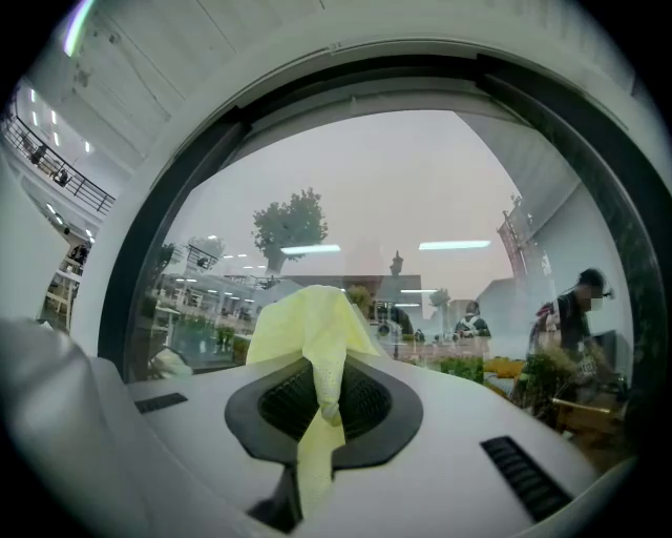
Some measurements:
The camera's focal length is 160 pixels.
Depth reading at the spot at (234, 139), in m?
About 0.816 meters.
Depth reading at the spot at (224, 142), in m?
About 0.748 meters.
